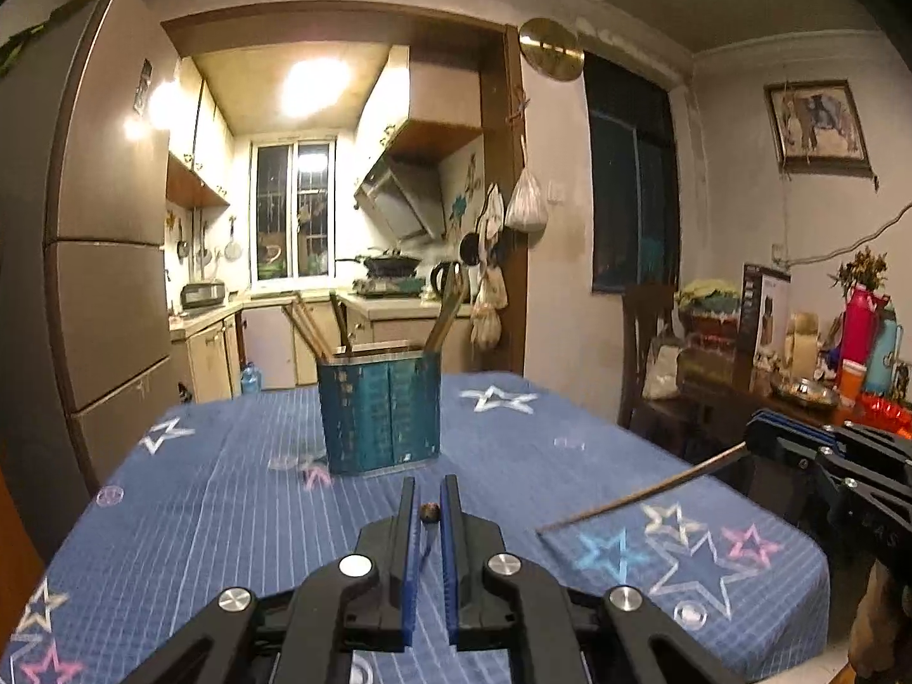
object width the teal perforated utensil holder = 14.1 centimetres
closer to viewer the teal perforated utensil holder vs the blue star-print table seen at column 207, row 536 = The blue star-print table
